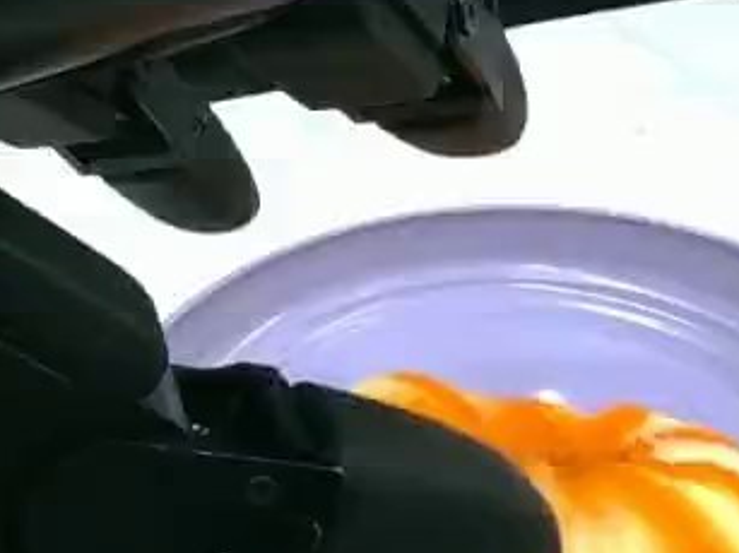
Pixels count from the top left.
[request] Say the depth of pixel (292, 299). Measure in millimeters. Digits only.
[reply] 283
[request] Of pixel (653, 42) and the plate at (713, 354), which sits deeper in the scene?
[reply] pixel (653, 42)
